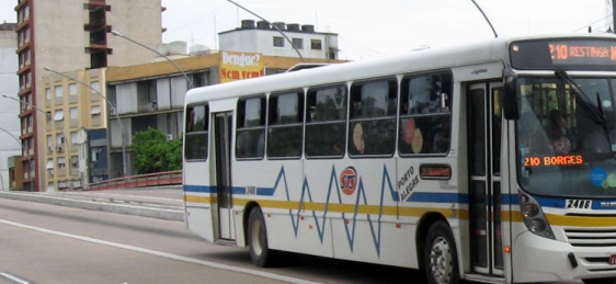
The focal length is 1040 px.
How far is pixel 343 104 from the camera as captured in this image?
1381 centimetres

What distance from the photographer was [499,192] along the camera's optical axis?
35.0ft

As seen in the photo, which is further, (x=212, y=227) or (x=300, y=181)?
(x=212, y=227)

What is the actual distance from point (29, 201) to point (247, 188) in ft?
111

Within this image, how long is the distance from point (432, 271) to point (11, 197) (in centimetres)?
4437

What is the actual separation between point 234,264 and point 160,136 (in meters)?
63.7

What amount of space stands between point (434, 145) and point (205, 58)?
67.6 meters

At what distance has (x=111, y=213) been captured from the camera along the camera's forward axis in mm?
35202

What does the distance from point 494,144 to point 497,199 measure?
0.57 m

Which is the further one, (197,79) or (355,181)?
(197,79)

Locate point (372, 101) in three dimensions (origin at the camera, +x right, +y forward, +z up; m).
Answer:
(0.81, 13.14, 0.51)

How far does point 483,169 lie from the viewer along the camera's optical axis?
10936mm

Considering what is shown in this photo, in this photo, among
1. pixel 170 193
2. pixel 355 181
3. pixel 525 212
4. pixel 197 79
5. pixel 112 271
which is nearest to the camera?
pixel 525 212

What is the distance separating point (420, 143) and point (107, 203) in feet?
89.3

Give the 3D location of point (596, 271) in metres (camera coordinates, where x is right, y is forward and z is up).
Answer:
(2.86, 10.21, -1.28)

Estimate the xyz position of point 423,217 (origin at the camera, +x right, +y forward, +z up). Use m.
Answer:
(1.34, 11.96, -0.87)

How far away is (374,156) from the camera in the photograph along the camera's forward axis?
1299cm

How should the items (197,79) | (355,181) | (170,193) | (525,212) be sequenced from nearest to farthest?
(525,212) < (355,181) < (170,193) < (197,79)

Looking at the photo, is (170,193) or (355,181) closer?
(355,181)

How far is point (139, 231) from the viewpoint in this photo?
85.1ft

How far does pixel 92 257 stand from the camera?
19.3 metres

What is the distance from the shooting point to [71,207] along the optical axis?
4066 centimetres

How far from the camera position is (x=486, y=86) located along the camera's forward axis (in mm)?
10993
